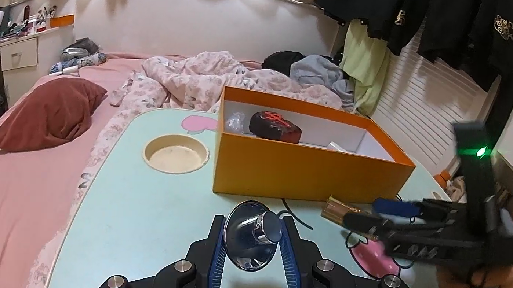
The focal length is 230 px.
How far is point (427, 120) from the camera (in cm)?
73.6
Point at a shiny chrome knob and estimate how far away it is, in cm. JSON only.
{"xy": [253, 236], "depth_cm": 10.4}
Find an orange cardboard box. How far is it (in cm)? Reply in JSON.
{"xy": [304, 169], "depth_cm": 20.6}
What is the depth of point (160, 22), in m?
1.137
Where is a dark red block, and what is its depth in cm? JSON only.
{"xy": [275, 126], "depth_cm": 24.9}
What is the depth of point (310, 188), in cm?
22.4
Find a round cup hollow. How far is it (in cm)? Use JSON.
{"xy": [175, 152], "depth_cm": 27.0}
